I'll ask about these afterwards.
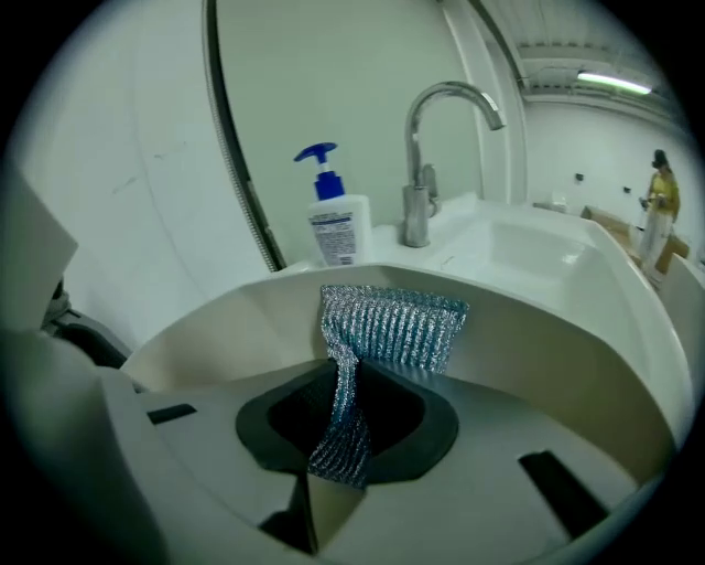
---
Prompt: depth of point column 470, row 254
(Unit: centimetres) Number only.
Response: 32.6

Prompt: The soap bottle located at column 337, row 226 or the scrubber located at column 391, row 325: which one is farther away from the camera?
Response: soap bottle

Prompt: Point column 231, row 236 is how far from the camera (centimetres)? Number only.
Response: 17.3

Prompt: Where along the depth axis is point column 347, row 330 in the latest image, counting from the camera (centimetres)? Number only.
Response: 10.9

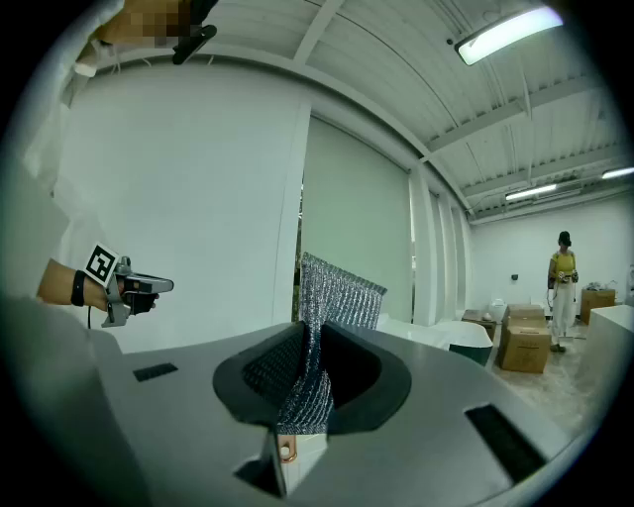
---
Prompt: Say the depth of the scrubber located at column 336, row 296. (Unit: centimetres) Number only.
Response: 11.0

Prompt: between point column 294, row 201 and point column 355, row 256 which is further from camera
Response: point column 355, row 256

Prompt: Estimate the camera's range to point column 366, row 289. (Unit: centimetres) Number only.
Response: 11.0

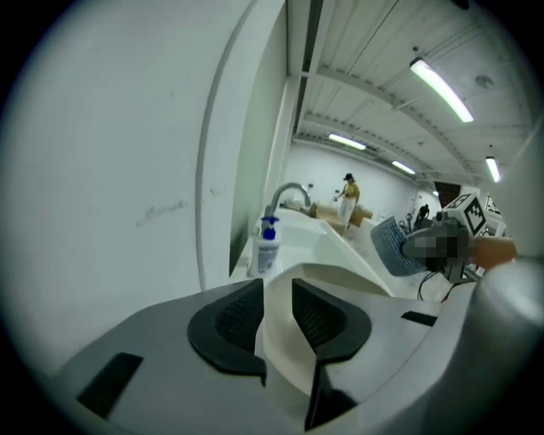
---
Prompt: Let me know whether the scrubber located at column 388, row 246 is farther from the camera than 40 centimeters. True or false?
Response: False

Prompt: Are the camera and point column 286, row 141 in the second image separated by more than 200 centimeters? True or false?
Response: False

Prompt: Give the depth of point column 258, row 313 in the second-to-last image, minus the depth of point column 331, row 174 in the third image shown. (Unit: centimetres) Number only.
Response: -314.3

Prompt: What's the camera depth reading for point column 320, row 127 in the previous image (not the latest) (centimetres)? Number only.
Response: 117.6

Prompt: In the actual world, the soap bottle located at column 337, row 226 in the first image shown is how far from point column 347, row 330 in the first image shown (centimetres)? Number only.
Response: 10.2

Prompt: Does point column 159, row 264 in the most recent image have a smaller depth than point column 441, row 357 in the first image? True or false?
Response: True

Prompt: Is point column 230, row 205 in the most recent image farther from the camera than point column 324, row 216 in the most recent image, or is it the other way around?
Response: point column 324, row 216 in the most recent image

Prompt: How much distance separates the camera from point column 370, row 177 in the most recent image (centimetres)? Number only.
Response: 373.0

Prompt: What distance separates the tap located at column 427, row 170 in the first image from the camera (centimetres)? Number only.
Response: 26.7

